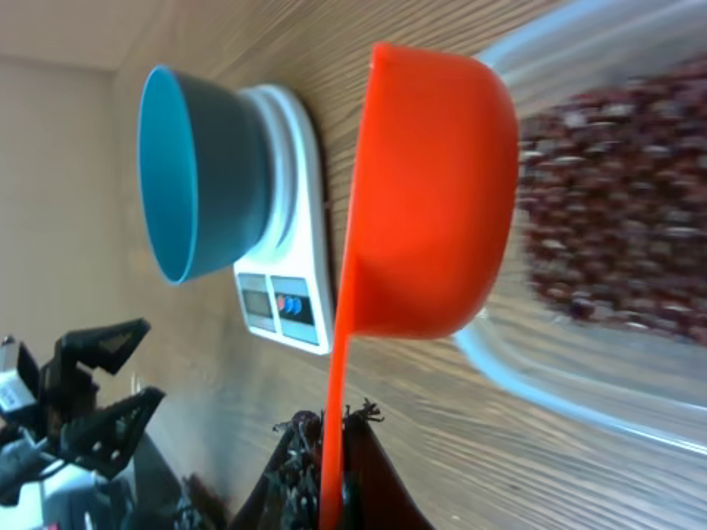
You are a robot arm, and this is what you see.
Operator: What is the distance between the camera and point [492, 465]? No need to be exact.
Robot: About 260 millimetres.
Operator: What is the distance between the camera and point [551, 474]? No need to be exact.
Robot: About 231 millimetres.
Operator: What is the distance between the camera and point [361, 78]? No need to be exact.
Robot: About 320 millimetres.
Operator: What is the distance between the camera and point [399, 411]? No need to be exact.
Robot: About 322 millimetres.
Operator: What is the distance between the camera and point [246, 167]? No need to be exact.
Robot: About 330 millimetres.
